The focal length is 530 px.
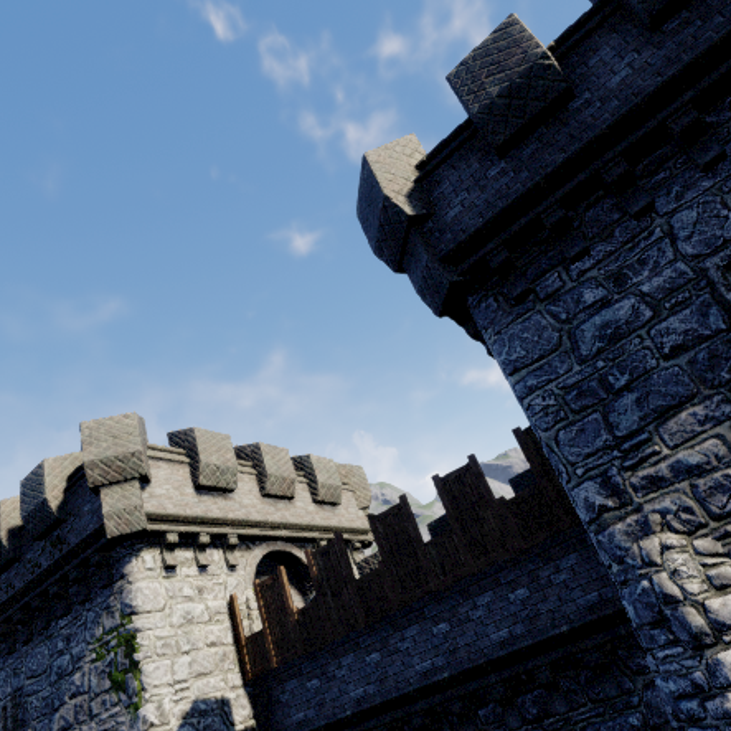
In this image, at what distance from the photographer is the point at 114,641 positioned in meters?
12.2

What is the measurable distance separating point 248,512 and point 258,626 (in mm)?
3368

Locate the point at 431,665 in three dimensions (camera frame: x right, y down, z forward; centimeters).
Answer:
(138, 629, 1027)

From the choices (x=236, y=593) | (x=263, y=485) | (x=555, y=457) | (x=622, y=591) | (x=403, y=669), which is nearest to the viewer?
(x=622, y=591)

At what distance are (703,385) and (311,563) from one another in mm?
9414

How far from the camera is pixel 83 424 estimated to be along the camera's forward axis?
45.1 ft

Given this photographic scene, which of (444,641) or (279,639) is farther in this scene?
(279,639)

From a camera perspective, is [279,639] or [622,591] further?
[279,639]

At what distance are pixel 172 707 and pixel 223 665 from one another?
1692 millimetres

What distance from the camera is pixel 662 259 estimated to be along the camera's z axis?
24.4 feet

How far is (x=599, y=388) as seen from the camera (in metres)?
7.37

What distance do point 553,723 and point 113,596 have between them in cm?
1046

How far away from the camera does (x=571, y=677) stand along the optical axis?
30.0ft

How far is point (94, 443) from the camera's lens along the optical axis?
13.5 m

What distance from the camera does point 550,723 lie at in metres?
9.08

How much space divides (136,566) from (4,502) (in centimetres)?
572

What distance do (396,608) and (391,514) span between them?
2.03 meters

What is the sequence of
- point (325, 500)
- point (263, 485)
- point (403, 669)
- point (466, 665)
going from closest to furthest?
point (466, 665)
point (403, 669)
point (263, 485)
point (325, 500)

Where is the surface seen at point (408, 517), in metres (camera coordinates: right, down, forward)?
(0.96, 3.42, 11.35)

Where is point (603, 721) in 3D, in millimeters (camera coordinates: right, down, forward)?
(4276, 6425, 8616)

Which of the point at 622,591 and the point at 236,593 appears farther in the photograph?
the point at 236,593

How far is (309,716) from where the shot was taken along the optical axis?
38.0ft

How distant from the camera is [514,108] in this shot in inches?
341
